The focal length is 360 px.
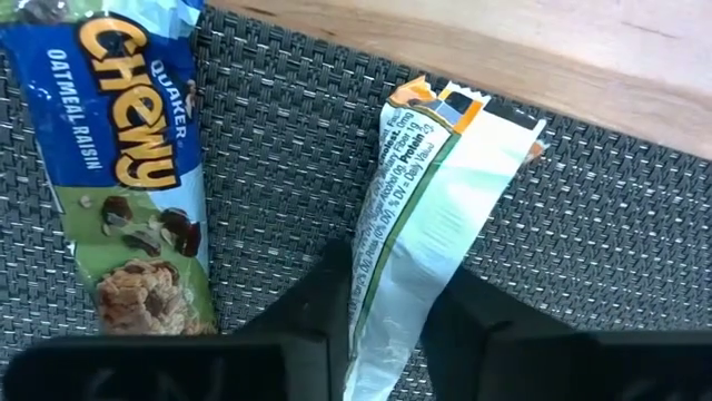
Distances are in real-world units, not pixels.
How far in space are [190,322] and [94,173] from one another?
0.145 feet

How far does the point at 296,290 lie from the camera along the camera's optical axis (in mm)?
73

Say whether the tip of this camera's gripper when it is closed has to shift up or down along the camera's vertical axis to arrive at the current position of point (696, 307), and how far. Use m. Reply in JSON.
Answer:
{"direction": "down", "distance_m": 0.022}

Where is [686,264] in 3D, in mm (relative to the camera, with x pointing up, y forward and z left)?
(-23, 121, -113)

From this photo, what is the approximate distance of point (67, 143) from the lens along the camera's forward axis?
0.067 meters

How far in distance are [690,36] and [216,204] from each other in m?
0.131

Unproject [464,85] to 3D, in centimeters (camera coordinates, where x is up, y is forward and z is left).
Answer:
(2.8, 9.2, -2.8)

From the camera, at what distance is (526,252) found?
115mm

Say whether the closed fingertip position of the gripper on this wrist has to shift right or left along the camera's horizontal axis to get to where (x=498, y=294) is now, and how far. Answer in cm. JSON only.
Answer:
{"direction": "right", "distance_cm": 1.8}

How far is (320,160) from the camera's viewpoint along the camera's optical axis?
98 mm

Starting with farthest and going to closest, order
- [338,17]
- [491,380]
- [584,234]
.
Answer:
[584,234] → [338,17] → [491,380]

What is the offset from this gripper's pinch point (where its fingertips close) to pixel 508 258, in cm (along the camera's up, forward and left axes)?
(-0.1, 0.7, -3.9)

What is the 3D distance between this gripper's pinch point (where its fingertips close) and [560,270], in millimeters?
59

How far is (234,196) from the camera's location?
101 mm

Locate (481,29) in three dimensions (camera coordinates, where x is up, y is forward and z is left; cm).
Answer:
(4.0, 8.7, -3.1)

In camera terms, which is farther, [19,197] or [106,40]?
[19,197]

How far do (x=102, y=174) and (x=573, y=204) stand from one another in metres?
0.122

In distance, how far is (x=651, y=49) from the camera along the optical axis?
0.298 feet

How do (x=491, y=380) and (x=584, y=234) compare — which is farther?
(x=584, y=234)

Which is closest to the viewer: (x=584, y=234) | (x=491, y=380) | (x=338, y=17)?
(x=491, y=380)

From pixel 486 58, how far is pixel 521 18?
0.46 inches

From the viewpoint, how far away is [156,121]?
0.072 meters

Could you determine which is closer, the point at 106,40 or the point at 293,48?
the point at 106,40

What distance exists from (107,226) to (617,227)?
0.463 ft

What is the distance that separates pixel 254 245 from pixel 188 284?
2.4 centimetres

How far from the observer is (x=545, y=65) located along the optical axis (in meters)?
0.091

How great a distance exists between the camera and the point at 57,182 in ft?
0.234
